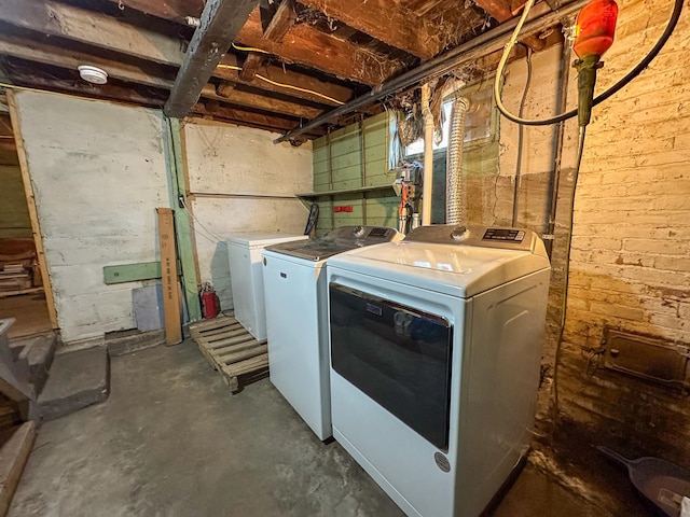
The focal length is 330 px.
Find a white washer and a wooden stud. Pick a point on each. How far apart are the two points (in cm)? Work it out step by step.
White washer: at (306, 317), depth: about 180.5 cm
Wooden stud: at (31, 206), depth: about 257.2 cm
Gap across the image: about 232.6 cm
Depth gap = 257.2 - 180.5 = 76.7 cm
Straight-line distance = sqrt(gap across the image^2 + depth gap^2) = sqrt(232.6^2 + 76.7^2) = 244.9 cm
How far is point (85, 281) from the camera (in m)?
2.807
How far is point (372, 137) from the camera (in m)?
3.076
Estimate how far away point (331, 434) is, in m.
1.898
